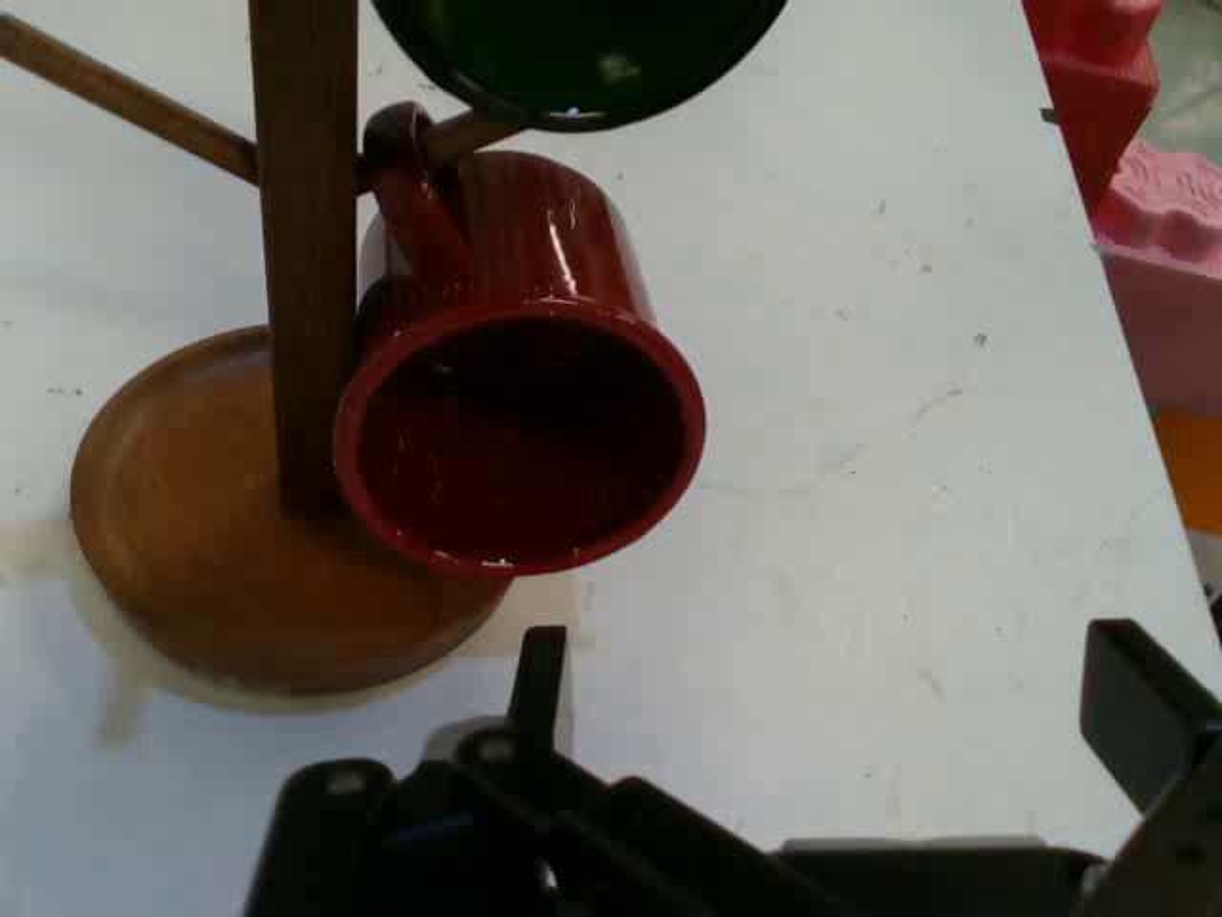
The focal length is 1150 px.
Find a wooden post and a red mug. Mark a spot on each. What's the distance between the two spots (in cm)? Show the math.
Wooden post: at (302, 39), depth ≈ 25.5 cm
Red mug: at (520, 425), depth ≈ 38.3 cm
Offset in the image plane ≈ 8.9 cm
Depth offset = 38.3 - 25.5 = 12.8 cm
Distance = sqrt(offset in the image plane^2 + depth offset^2) = sqrt(8.9^2 + 12.8^2) = 15.6 cm
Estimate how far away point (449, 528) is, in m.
0.34
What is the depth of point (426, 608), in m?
0.36
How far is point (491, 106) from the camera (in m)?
0.24
